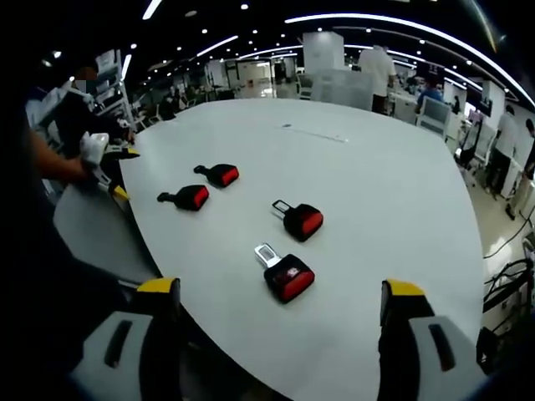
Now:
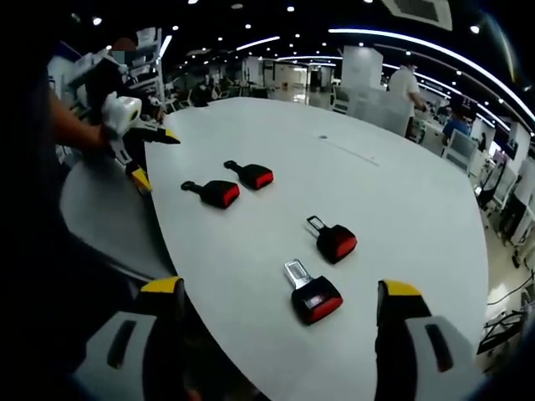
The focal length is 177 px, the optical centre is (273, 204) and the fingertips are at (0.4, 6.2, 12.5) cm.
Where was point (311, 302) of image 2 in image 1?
[283, 280]
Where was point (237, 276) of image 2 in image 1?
[215, 268]
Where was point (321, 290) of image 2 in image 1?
[291, 267]
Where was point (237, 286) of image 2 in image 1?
[216, 277]
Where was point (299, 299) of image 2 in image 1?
[271, 278]
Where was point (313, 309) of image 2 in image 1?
[285, 285]
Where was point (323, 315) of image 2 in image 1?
[299, 291]
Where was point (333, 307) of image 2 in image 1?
[307, 282]
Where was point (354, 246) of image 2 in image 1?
[321, 222]
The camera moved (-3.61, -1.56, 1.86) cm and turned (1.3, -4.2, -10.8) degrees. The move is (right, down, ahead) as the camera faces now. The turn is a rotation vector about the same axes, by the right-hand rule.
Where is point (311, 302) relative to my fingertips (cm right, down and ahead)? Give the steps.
In image 1: (283, 280)
Lens distortion: too large to triangulate
Depth by eye ≈ 17.3 cm
Right of the camera ≈ 4.2 cm
Down from the camera ≈ 11.0 cm
Offset = (right, down, depth) - fingertips = (4.2, 11.0, 17.3) - (0.4, 6.2, 12.5) = (3.8, 4.8, 4.8) cm
Between the fingers? no
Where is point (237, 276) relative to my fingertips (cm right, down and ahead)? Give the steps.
In image 1: (215, 268)
Lens distortion: too large to triangulate
Depth by eye ≈ 22.3 cm
Right of the camera ≈ -4.9 cm
Down from the camera ≈ 9.9 cm
Offset = (right, down, depth) - fingertips = (-4.9, 9.9, 22.3) - (0.4, 6.2, 12.5) = (-5.3, 3.7, 9.8) cm
Between the fingers? no
